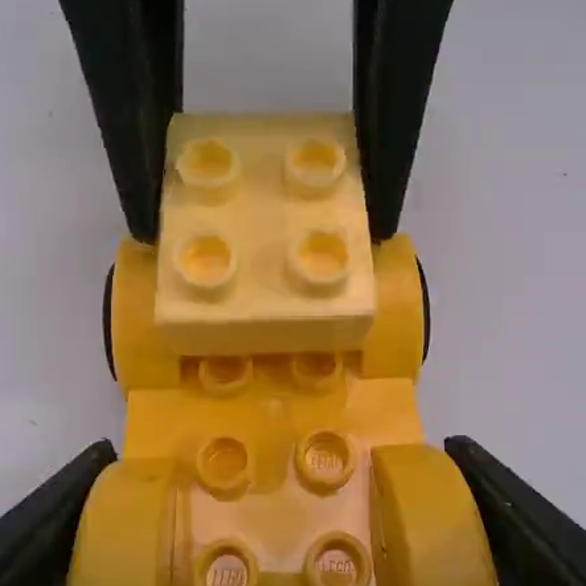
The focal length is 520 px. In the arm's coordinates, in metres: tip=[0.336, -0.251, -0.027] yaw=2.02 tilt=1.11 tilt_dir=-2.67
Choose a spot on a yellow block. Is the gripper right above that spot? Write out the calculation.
Yellow block: at (265, 258)
Going straight down, the gripper lands at: (283, 467)
Offset right in the image ≈ -0.001 m
Offset up in the image ≈ 0.019 m
Image right, in the arm's axes = (cos(yaw), sin(yaw)) = (cos(2.02), sin(2.02)) = (-0.434, 0.901)
Image up, in the arm's axes = (-sin(yaw), cos(yaw)) = (-0.901, -0.434)
Move = offset right · image right + offset up · image up = -0.001 · (-0.434, 0.901) + 0.019 · (-0.901, -0.434) = (-0.017, -0.009) m
Goal = tip + move = (0.336, -0.251) + (-0.017, -0.009) = (0.319, -0.260) m
Distance to move = √((-0.017)² + (-0.009)²) = 0.019 m
Lined up (within 0.02 m)? 0.019 < 0.02, so yes
